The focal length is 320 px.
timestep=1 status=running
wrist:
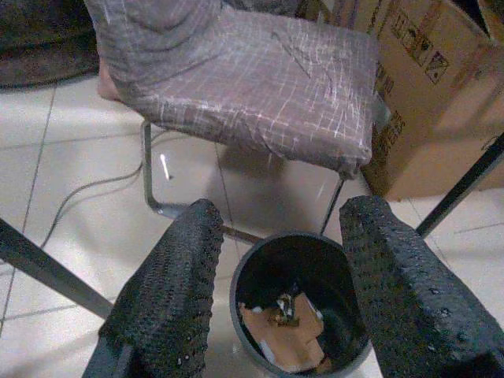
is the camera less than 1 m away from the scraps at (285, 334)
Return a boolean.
True
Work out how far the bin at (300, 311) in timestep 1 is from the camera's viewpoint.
0.71 m.
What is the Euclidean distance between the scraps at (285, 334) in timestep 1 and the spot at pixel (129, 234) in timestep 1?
0.46 m.
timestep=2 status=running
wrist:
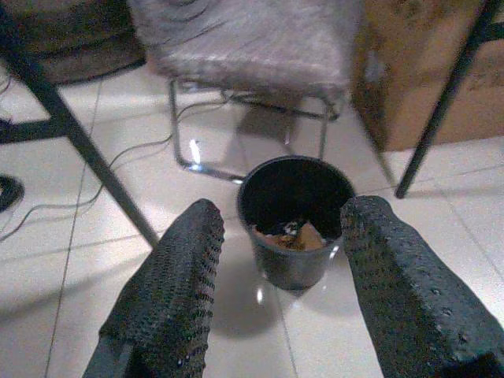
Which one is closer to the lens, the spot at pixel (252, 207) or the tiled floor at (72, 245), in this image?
The spot at pixel (252, 207).
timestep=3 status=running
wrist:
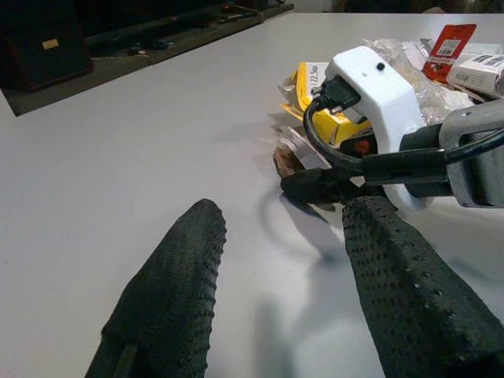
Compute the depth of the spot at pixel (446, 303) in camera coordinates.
0.06 m.
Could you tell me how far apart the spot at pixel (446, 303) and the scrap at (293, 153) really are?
0.27 m.
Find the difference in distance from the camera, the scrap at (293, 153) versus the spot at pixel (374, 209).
0.24 m.
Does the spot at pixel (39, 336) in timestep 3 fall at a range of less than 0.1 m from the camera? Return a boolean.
False
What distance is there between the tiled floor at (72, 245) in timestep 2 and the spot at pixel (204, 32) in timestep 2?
0.68 m.
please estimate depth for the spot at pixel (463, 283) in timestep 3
0.07 m.
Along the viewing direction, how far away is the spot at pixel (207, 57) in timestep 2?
0.70 m.
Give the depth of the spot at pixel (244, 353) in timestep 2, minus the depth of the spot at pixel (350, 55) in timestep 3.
0.52 m.
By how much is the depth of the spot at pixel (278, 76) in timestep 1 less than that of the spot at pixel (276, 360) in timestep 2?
0.11 m.
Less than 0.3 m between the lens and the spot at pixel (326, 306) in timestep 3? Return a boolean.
True
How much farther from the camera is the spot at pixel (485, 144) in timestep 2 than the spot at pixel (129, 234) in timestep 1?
0.20 m.
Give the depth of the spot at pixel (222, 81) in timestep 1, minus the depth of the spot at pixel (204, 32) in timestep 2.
-0.17 m.
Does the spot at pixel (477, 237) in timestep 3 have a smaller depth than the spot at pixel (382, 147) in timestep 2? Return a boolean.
True
